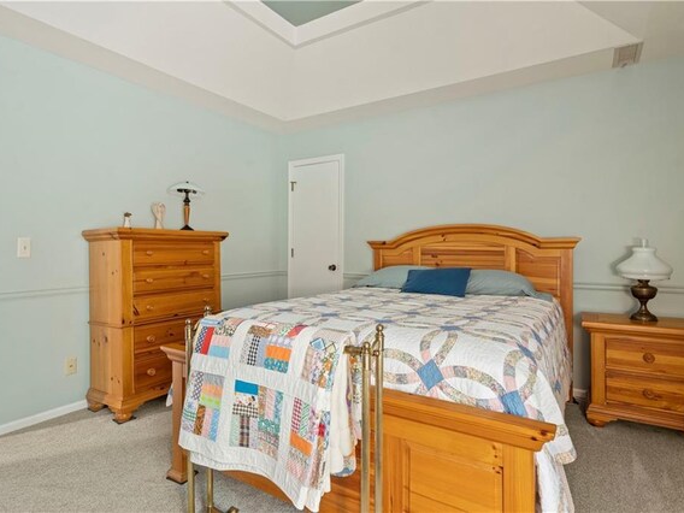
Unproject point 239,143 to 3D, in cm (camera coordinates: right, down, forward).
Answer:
(-108, -118, 431)

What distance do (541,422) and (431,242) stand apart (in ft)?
8.41

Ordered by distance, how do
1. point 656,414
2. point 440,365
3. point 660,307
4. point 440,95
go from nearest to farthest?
1. point 440,365
2. point 656,414
3. point 660,307
4. point 440,95

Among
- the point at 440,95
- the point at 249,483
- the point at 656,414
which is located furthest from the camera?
the point at 440,95

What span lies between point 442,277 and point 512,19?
1.89 meters

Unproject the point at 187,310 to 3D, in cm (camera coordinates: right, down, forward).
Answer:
(-121, 42, 321)

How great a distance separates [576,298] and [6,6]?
4.19 metres

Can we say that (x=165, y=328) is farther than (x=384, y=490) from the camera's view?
Yes

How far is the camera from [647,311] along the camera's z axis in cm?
275

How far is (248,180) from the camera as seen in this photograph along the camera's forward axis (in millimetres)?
4443

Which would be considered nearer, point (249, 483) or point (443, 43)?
point (249, 483)

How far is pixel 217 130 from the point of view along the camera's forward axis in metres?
4.06

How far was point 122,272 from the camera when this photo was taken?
2.75 meters

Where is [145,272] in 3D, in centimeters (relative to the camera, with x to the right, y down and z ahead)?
(-139, 11, 289)

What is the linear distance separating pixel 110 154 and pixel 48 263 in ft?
3.06

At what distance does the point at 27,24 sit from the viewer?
2.47 metres

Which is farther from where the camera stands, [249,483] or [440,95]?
[440,95]

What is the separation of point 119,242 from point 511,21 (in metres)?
3.12

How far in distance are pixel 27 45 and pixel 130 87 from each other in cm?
70

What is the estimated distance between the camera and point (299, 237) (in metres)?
4.67

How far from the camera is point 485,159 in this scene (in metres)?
3.59

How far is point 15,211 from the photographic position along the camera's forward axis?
266 centimetres

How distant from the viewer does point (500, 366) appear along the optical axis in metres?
1.40
